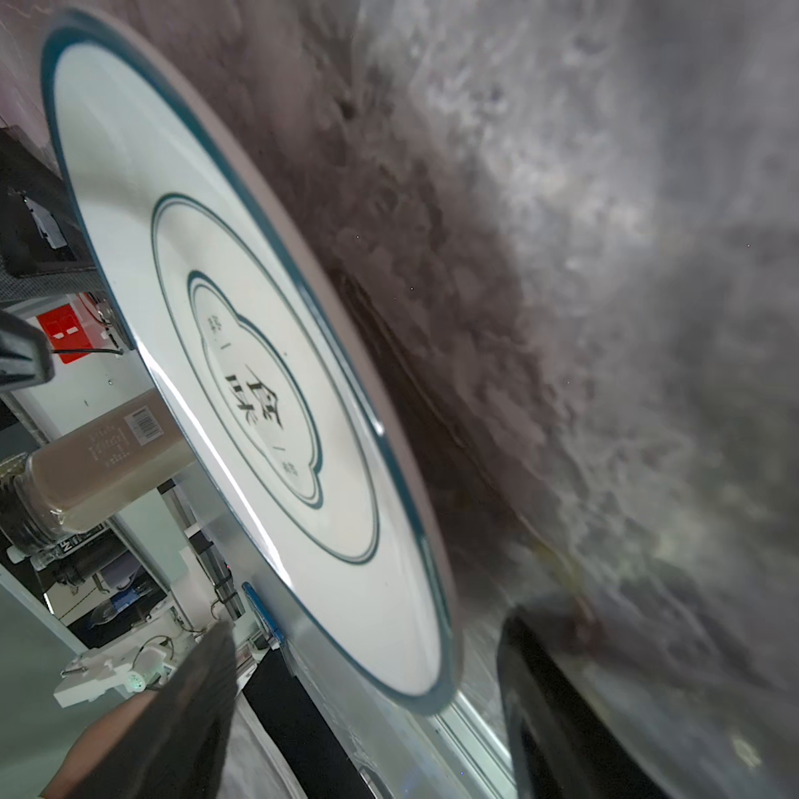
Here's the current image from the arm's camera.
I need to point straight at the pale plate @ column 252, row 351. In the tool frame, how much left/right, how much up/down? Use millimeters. left: 27mm / up: 48mm
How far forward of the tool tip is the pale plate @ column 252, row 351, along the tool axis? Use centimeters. around 3.7cm
